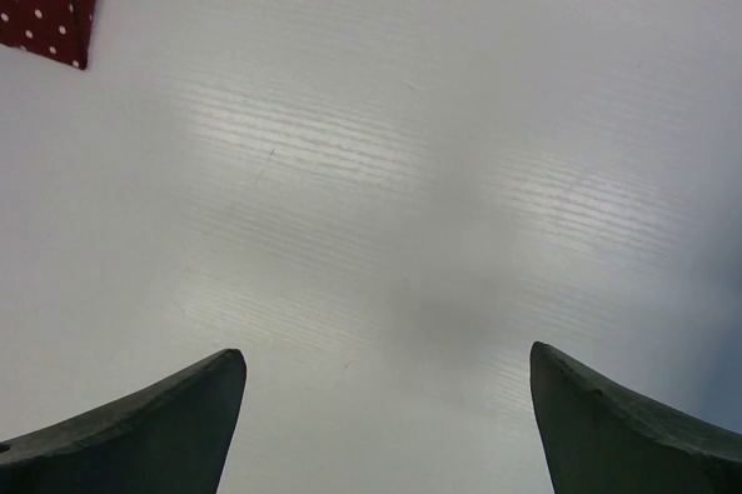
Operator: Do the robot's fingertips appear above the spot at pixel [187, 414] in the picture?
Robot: Yes
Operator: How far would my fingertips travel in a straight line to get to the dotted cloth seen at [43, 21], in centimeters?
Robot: Roughly 31.1 cm
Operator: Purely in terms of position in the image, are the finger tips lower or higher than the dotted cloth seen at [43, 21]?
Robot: Lower
